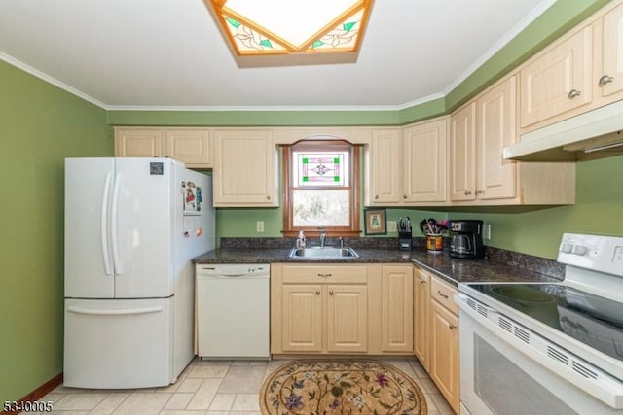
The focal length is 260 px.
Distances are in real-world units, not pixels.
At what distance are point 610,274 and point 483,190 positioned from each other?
755 mm

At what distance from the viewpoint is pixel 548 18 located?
1260 mm

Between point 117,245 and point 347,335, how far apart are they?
1.90 m

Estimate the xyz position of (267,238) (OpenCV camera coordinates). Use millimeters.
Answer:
(-474, 333, 2818)

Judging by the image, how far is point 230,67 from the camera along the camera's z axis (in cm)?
183

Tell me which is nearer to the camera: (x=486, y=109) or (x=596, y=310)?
(x=596, y=310)

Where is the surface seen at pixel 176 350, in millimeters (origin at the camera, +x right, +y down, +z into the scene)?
(-1035, 1098, 2021)

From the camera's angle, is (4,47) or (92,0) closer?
(92,0)

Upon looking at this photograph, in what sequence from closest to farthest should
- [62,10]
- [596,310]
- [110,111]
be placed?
[596,310]
[62,10]
[110,111]

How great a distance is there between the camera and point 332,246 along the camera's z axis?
2803 mm

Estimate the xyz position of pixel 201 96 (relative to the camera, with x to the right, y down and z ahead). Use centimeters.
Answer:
(-96, -97, 229)

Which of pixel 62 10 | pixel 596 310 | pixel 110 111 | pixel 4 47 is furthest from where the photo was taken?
pixel 110 111

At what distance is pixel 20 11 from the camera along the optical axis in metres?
1.33

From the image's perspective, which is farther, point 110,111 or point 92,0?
point 110,111

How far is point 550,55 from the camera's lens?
1313 mm

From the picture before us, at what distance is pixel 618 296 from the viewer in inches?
46.5

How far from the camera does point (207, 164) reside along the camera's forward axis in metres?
2.56

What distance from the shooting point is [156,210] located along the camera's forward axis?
6.28 feet

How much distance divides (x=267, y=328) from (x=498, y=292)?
1.71 metres

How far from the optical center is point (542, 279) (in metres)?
1.56

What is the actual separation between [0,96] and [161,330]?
1.83 m

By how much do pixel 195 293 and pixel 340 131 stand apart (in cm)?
199

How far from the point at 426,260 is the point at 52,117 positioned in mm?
3064
